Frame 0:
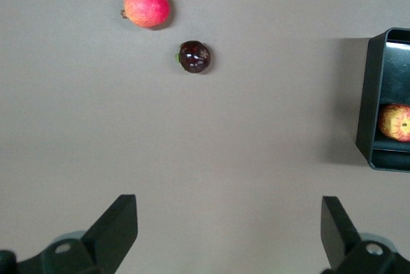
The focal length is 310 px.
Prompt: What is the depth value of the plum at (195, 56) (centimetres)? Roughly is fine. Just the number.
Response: 57

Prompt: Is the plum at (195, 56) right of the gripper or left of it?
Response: left

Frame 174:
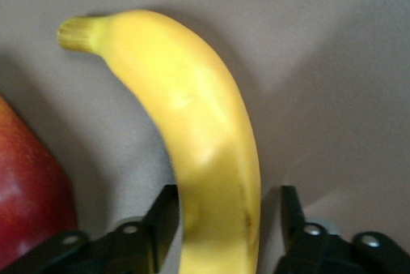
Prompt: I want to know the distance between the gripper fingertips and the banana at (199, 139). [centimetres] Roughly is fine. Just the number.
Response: 6

